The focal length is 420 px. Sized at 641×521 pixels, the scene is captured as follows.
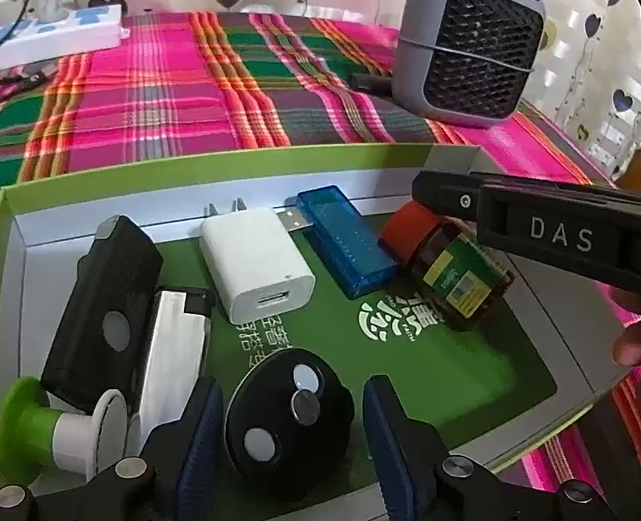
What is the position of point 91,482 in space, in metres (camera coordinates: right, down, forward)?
(-0.046, 0.045, 0.066)

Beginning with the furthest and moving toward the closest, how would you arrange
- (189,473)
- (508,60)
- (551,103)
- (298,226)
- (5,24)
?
1. (551,103)
2. (5,24)
3. (508,60)
4. (298,226)
5. (189,473)

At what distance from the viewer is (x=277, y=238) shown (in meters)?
0.16

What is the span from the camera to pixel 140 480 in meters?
0.07

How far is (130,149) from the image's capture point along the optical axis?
0.21 meters

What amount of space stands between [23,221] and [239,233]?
93 mm

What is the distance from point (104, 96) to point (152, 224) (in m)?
0.14

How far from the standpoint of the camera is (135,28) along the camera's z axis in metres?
0.34

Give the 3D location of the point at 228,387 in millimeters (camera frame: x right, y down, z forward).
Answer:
(-31, 43, 133)

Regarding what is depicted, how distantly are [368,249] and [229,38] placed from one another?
11.66 inches

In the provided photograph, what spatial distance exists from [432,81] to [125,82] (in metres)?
0.22

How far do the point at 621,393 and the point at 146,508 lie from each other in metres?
0.22

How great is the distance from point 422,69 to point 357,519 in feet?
0.89

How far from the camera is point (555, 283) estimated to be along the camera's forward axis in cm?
18.5

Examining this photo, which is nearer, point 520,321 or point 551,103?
point 520,321

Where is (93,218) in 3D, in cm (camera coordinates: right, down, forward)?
(-9.4, -1.8, 15.5)

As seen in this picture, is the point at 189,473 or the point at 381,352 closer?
the point at 189,473

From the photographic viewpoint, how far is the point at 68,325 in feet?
0.35

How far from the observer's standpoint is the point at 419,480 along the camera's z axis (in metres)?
0.07

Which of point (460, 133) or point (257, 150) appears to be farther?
point (460, 133)

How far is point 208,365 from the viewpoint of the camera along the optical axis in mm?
137

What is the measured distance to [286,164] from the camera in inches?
7.04

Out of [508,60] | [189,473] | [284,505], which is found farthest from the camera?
[508,60]
